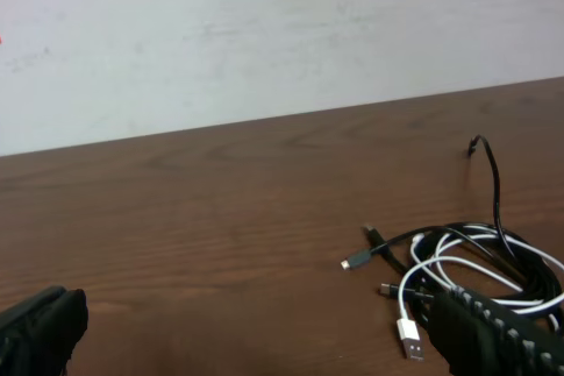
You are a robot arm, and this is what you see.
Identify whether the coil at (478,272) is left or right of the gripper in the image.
right
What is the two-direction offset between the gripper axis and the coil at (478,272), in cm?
18.5 cm to the right, then 14.1 cm down
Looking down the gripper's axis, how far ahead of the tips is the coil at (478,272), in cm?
about 17.8 cm
